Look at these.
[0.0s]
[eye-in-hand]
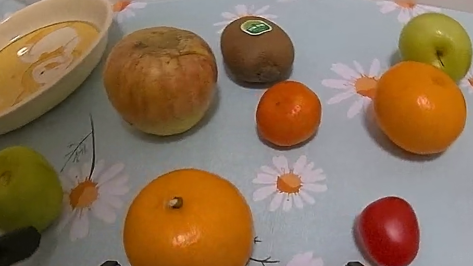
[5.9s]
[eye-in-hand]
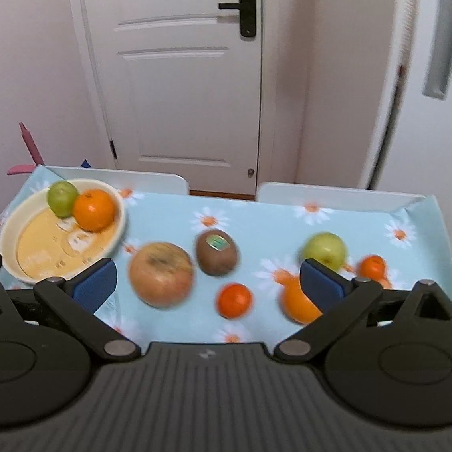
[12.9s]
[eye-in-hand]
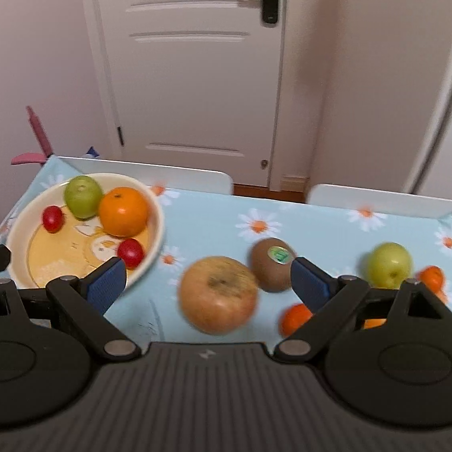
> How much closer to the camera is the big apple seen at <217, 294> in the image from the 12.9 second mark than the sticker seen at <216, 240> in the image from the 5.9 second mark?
114 mm.
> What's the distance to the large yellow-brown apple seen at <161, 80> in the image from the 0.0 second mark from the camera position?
210 mm.
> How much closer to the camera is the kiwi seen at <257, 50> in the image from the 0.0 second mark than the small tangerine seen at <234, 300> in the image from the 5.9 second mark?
42 mm.
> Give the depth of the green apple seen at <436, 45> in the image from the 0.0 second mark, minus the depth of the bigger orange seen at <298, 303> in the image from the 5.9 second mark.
-55 mm.
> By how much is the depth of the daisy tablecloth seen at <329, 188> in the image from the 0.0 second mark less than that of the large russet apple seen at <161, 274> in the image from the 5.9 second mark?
70 mm.
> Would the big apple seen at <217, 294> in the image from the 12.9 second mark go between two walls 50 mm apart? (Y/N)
N.
